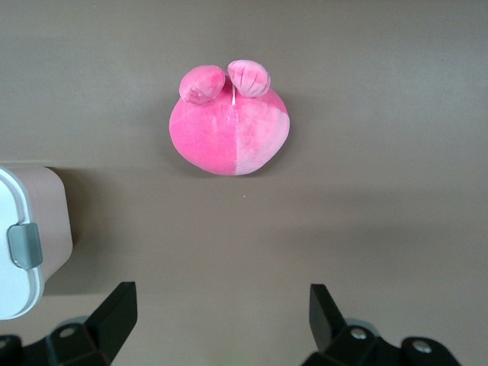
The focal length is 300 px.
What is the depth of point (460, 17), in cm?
50.1
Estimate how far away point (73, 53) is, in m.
0.501
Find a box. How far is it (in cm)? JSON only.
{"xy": [36, 243], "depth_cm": 42.1}
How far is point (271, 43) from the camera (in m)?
0.504
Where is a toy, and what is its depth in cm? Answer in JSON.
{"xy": [229, 121], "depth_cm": 40.2}
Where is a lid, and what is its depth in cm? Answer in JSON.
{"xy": [20, 253], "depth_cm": 41.0}
